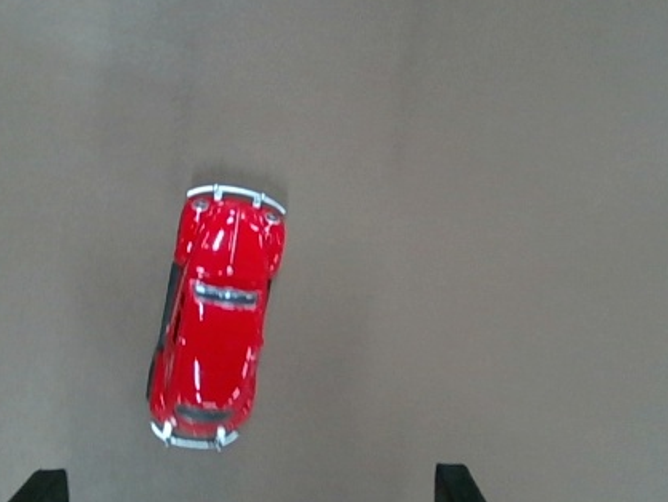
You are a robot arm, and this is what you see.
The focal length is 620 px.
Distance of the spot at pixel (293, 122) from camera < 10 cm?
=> No.
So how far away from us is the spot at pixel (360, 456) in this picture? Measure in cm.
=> 31.1 cm.
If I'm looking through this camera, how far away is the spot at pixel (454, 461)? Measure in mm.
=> 326 mm.
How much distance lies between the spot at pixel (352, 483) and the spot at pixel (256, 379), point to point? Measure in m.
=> 0.085 m.
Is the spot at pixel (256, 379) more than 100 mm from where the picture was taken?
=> Yes.
